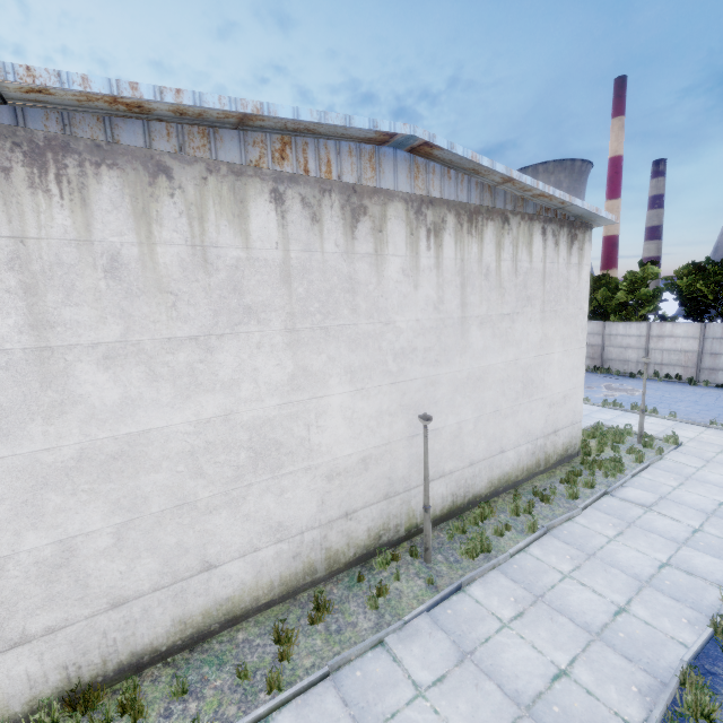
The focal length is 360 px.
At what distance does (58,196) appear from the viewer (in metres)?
4.67

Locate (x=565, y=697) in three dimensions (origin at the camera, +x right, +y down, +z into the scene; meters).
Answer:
(2.93, 4.83, 5.20)

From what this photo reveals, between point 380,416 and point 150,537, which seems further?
point 380,416

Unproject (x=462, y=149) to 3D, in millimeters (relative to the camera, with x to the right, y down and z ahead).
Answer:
(2124, -4449, 7594)

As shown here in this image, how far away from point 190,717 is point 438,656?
3763 millimetres

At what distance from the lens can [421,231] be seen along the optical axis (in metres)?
8.00

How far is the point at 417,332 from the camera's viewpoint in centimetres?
824

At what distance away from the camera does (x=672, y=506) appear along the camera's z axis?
9.65 m

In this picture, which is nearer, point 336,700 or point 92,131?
point 92,131

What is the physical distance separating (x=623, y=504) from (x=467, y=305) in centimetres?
704

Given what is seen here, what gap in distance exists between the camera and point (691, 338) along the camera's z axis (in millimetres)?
22875

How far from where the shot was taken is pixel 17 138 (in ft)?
14.5

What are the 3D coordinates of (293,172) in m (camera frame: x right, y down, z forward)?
(-1.19, -3.30, 6.30)

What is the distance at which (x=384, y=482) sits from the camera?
8188 mm

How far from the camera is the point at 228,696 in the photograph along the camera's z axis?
5.40 metres

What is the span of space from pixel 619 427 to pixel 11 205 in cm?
1925

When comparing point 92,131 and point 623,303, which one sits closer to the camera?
point 92,131

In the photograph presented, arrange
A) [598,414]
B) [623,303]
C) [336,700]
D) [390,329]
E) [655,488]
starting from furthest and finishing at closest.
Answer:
1. [623,303]
2. [598,414]
3. [655,488]
4. [390,329]
5. [336,700]

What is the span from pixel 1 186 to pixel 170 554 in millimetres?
5591

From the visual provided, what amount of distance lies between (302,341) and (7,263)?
13.4ft

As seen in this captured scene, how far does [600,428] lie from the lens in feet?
47.5

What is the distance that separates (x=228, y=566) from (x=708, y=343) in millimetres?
29067

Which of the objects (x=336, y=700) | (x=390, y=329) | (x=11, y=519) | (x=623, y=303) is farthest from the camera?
(x=623, y=303)
